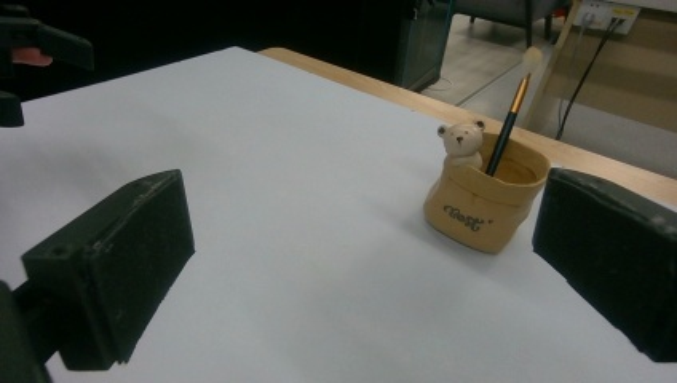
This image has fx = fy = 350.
Please tell me the depth of the brush at x=510, y=120 as seen from the camera. (Unit: cm) Leave out the unit.
=> 28.6
Range to the spot at pixel x=580, y=249 in cm? Leave out the unit.
=> 7.6
How far apart, point to point, are the brush at x=510, y=120 and the spot at pixel x=446, y=133 in cm? Leave out the unit.
=> 6.7
camera to the spot at pixel x=647, y=37 distance pls
(Unit: cm) Leave out the unit.
=> 115.4
What's the range from the camera to the spot at pixel x=235, y=332 in cm? Leave out the unit.
=> 23.6
Camera-wise, the spot at pixel x=430, y=241 or the spot at pixel x=123, y=289, which is closer?
=> spot at pixel x=123, y=289
Tell me the distance between the camera and the spot at pixel x=446, y=133. (Unit: cm) Leave out the unit.
=> 26.2
